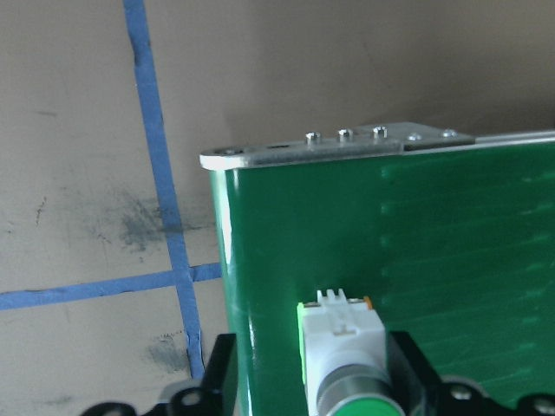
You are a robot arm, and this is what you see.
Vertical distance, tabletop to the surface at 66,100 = 0.000 m
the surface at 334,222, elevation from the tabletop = 0.070 m
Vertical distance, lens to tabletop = 0.227 m
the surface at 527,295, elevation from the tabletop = 0.068 m
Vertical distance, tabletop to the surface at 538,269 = 0.068 m
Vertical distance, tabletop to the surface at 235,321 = 0.070 m
